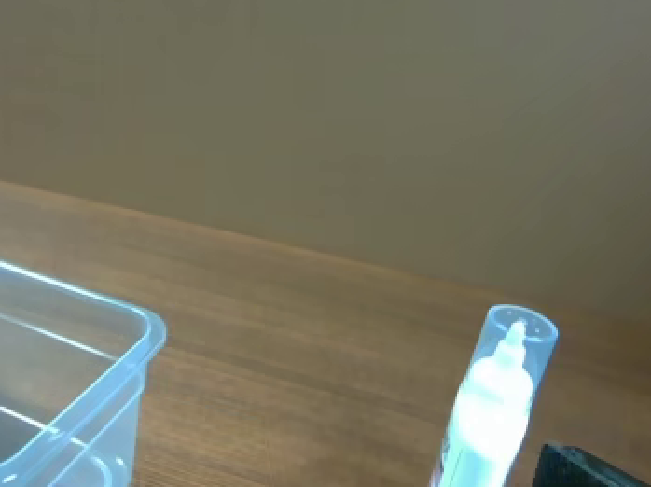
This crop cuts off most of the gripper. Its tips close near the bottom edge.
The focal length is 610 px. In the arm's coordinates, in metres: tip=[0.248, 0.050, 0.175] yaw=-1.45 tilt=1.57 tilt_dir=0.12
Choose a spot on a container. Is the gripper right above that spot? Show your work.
Container: pixel (10, 372)
Going straight down, the gripper lands: below the picture
Offset right in the picture ≈ -0.130 m
Offset up in the picture ≈ 0.227 m
Picture right, in the arm's axes = (cos(yaw), sin(yaw)) = (cos(-1.45), sin(-1.45)) = (0.121, -0.993)
Picture up, in the arm's axes = (-sin(yaw), cos(yaw)) = (0.993, 0.121)
Move = offset right · picture right + offset up · picture up = -0.130 · (0.121, -0.993) + 0.227 · (0.993, 0.121) = (0.210, 0.157) m
Goal = tip + move = (0.248, 0.050) + (0.210, 0.157) = (0.458, 0.207) m
Distance to move = √(0.210² + 0.157²) = 0.262 m
Lined up (within 0.02 m)? 0.262 ≥ 0.02, so no
